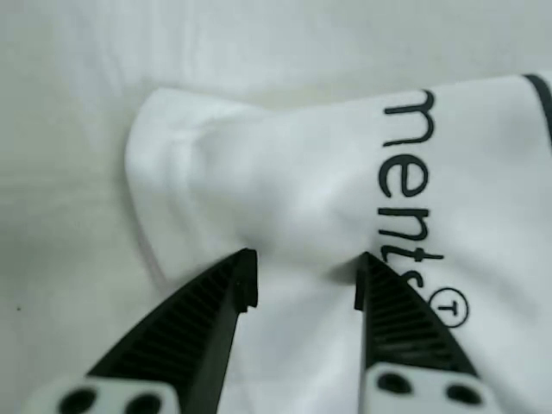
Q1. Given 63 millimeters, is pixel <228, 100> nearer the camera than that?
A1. Nope

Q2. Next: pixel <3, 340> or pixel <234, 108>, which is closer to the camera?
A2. Pixel <234, 108>

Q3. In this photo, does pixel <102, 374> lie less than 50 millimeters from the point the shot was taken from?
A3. Nope

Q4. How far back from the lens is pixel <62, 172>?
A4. 125 millimeters

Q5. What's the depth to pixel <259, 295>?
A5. 133 millimeters

